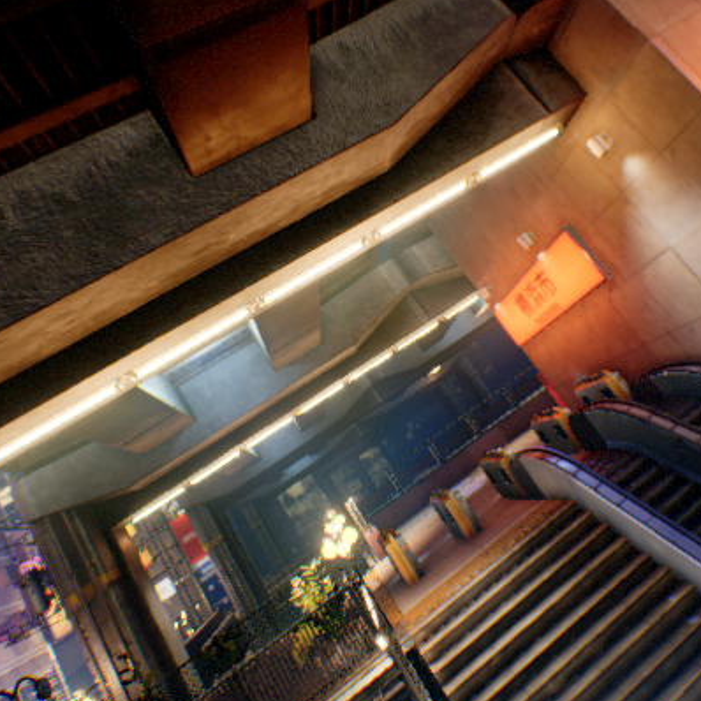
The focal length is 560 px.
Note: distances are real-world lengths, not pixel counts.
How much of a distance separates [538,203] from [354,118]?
7.39 meters

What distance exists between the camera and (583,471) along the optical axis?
36.1 feet

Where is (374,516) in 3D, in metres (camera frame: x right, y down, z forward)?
(1.12, 7.09, 26.03)

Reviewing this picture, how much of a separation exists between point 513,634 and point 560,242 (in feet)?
29.2

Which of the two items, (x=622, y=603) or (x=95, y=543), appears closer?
(x=622, y=603)

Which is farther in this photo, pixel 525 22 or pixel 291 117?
pixel 525 22

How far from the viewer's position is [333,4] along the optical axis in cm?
889

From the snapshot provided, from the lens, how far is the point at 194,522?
42129 mm

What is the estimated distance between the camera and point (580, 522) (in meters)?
11.0

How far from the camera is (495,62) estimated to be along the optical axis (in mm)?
10521

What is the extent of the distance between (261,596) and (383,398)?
16063 mm

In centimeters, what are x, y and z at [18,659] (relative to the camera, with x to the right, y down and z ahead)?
(-1976, 1806, 3754)

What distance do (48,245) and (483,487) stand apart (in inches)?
635

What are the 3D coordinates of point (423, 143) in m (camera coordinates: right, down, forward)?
(1.39, -3.95, 10.18)

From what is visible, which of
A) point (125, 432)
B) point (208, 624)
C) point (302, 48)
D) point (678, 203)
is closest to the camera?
point (302, 48)

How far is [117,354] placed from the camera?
9.06 m

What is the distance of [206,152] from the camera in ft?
26.2

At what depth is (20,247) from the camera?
7910 millimetres

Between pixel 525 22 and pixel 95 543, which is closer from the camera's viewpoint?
pixel 525 22

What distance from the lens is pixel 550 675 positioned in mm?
9031

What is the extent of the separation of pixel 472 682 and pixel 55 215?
9560mm

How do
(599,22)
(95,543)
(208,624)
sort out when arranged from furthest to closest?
1. (208,624)
2. (95,543)
3. (599,22)

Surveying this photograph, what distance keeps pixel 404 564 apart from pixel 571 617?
16.4ft
